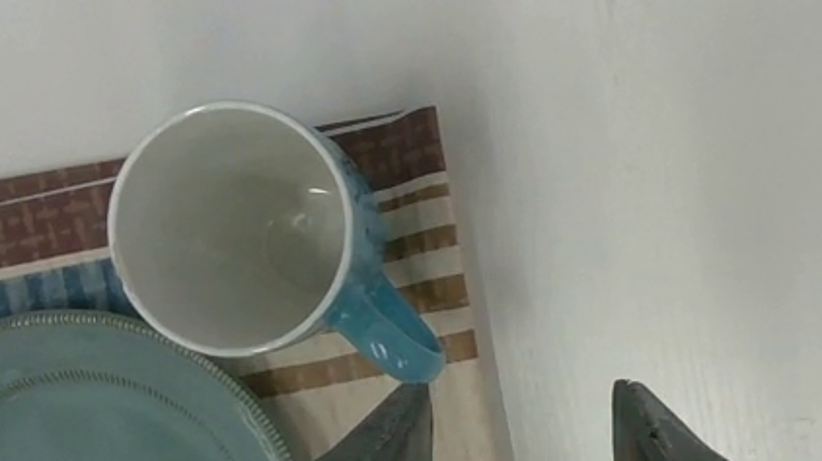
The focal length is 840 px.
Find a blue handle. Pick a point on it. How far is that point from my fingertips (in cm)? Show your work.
Where the fingertips would meet: pixel (518, 397), depth ≈ 15.0 cm
Blue handle: pixel (374, 318), depth ≈ 28.5 cm
Ahead = object depth - fingertip depth = 28.5 - 15.0 = 13.5 cm
Right of the fingertips ≈ -5.0 cm
Down from the fingertips ≈ -1.1 cm
Total distance = sqrt(ahead^2 + right^2 + down^2) = sqrt(13.5^2 + (-5.0)^2 + (-1.1)^2) = 14.4 cm
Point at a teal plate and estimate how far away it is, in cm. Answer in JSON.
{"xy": [65, 444], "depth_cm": 37.2}
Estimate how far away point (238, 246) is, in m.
0.343
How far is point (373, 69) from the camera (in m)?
0.372
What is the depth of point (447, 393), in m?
0.360
